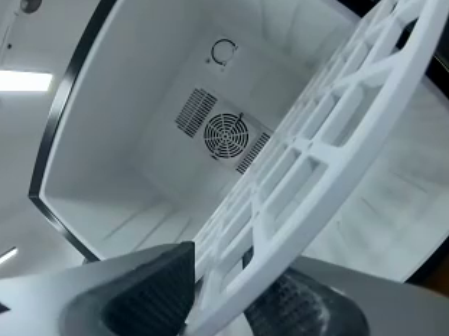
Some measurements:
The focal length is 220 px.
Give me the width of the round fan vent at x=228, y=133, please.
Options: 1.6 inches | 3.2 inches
3.2 inches
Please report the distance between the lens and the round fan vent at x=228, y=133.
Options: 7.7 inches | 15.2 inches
15.2 inches
